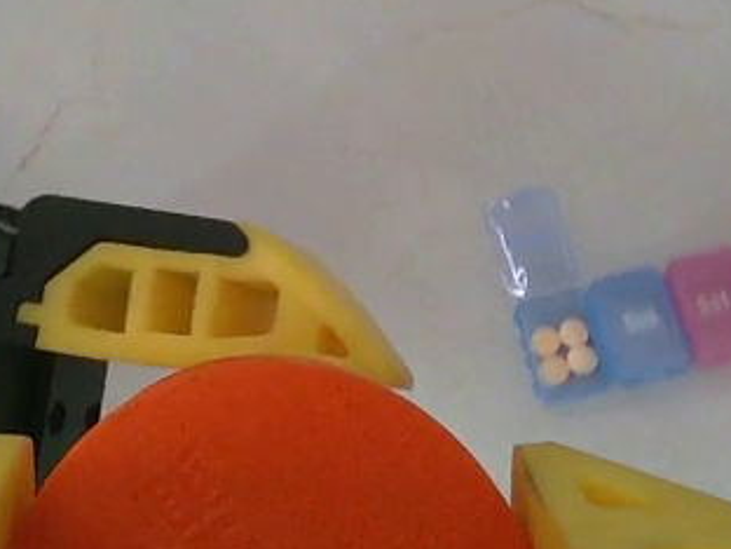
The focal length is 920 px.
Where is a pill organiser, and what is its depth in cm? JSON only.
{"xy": [640, 324], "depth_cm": 33.5}
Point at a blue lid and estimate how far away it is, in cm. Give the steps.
Location: (528, 224)
Opposite edges: (519, 190), (546, 294)
Size in pixels = √((546 − 519)² + (294 − 190)²) = 107 px
True size ≈ 4.7 cm
Depth = focal length × true size ÷ size in pixels = 920 × 4.7 ÷ 107 = 40.4 cm
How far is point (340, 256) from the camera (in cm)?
42.1
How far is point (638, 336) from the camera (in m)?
0.333
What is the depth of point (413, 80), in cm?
44.6
